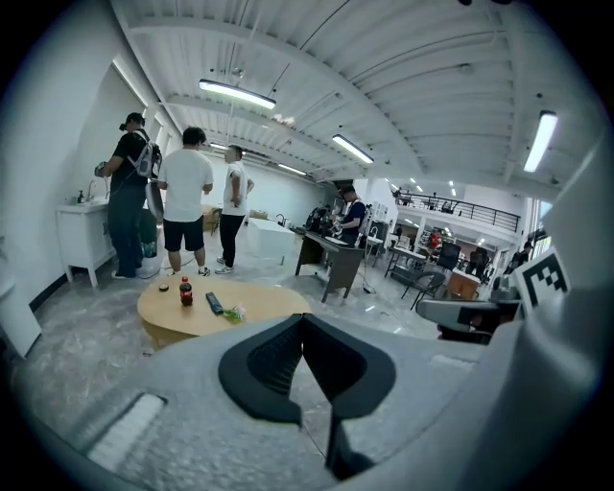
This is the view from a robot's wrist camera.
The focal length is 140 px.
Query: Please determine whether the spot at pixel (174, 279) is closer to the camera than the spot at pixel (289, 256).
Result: Yes.
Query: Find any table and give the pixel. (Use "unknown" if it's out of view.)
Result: (258, 305)
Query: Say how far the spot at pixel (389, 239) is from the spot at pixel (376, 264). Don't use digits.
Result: One hundred centimetres.
